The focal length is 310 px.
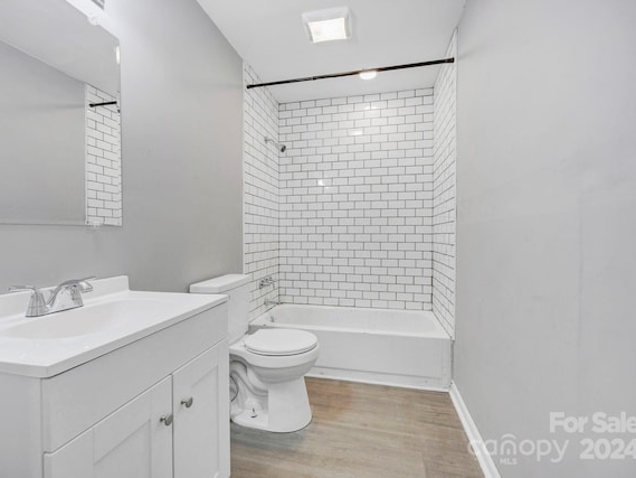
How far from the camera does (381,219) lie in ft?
10.6

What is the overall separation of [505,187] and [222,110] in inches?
74.9

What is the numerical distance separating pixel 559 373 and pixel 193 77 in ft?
7.58

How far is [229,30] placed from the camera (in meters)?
2.22

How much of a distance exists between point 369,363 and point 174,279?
1679 mm

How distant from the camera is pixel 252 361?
185 cm

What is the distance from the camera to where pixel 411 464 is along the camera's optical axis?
162cm

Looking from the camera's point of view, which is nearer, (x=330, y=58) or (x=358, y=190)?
(x=330, y=58)

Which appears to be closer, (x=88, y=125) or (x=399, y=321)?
(x=88, y=125)

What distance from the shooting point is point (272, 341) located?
1.96 meters

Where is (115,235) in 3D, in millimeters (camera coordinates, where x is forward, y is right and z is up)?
(1370, -927, 16)

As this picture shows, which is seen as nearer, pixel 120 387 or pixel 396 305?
pixel 120 387

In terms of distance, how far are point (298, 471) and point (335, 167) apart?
2.67 meters

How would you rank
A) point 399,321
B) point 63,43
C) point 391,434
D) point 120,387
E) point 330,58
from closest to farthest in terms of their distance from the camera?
1. point 120,387
2. point 63,43
3. point 391,434
4. point 330,58
5. point 399,321

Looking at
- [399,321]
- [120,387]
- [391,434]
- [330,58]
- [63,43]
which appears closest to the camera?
[120,387]

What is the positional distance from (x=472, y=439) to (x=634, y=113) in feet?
5.87

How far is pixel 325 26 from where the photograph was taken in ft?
6.88

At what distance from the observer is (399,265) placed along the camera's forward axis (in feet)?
10.6

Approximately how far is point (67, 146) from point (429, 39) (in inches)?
98.6

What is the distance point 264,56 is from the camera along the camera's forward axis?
256cm

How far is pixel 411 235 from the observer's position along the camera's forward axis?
318cm

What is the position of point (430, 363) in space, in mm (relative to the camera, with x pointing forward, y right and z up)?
(2428, 878, -968)

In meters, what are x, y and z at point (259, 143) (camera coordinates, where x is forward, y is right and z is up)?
(2.94, -0.56, 0.92)
